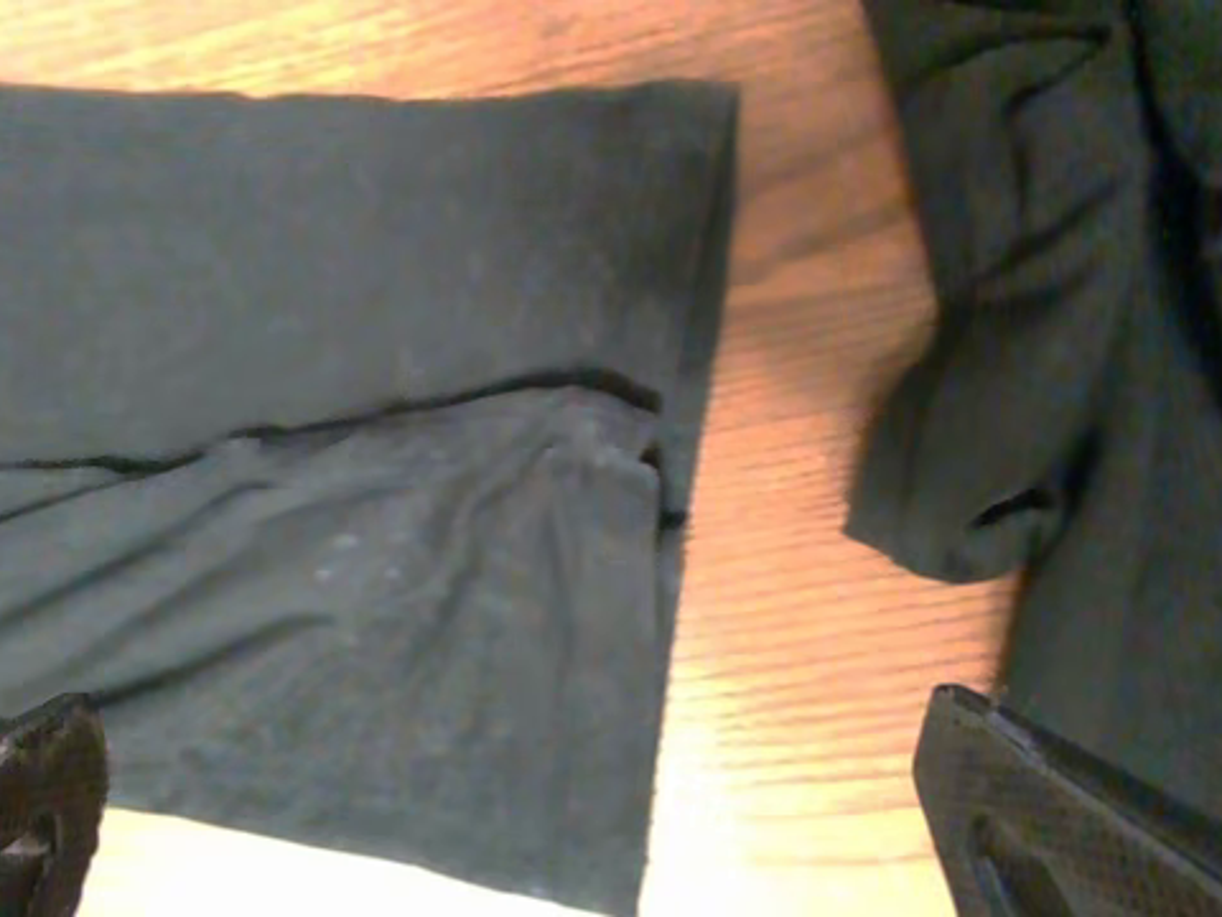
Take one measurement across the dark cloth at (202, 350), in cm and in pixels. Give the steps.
True size ≈ 24.5 cm
Endpoints: (179, 814), (216, 95)
Size in the image = sqrt((216 - 179)^2 + (814 - 95)^2) = 720 px
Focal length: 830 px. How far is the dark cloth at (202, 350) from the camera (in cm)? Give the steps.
Distance from the camera = focal length * true size / size in the image = 830 * 24.5 / 720 = 28.2 cm
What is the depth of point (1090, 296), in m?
0.197
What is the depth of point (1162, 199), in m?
0.211
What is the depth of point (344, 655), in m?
0.263
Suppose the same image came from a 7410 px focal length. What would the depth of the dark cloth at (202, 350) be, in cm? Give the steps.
Distance from the camera = focal length * true size / size in the image = 7410 * 24.5 / 720 = 252.1 cm
